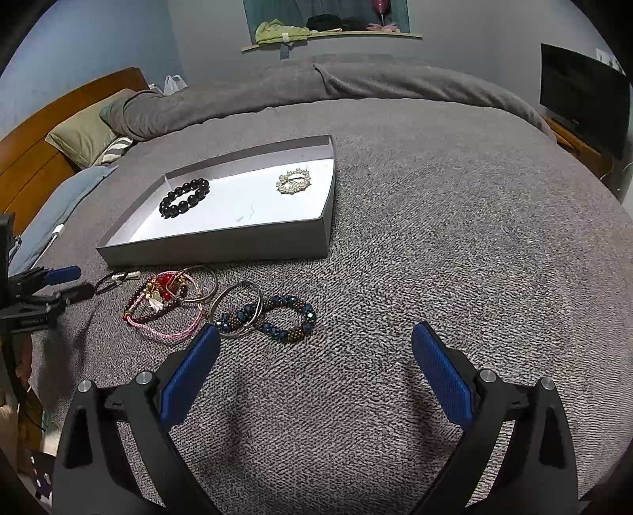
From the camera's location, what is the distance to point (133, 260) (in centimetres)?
21.7

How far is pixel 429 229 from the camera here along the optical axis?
19.1cm

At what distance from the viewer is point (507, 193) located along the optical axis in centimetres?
20.9

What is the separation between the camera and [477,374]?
0.213ft

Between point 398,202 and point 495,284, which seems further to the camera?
point 398,202

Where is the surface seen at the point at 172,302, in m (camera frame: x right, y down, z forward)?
(-0.123, 0.036, 0.184)

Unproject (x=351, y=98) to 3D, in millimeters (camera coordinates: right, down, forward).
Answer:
(113, -483, 610)

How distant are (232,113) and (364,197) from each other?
0.72 m

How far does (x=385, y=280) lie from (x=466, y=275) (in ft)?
0.20

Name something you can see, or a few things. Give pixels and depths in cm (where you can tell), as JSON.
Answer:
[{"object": "pearl brooch", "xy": [294, 182], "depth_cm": 27.0}, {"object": "grey blanket", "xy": [435, 238], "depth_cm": 18.3}, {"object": "black bead bracelet", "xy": [184, 197]}, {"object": "shallow grey box", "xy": [222, 250], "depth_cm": 19.1}, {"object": "blue bead bracelet", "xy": [287, 319]}, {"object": "dark TV", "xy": [582, 99]}]

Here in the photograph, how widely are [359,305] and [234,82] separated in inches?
41.00

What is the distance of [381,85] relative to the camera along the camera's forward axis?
1.873 feet

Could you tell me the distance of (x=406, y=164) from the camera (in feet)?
0.91

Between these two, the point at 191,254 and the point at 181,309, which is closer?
the point at 181,309

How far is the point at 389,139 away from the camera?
34.5 cm

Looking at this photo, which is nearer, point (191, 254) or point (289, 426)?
point (289, 426)

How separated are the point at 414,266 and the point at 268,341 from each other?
0.373ft

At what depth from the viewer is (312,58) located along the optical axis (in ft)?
3.11
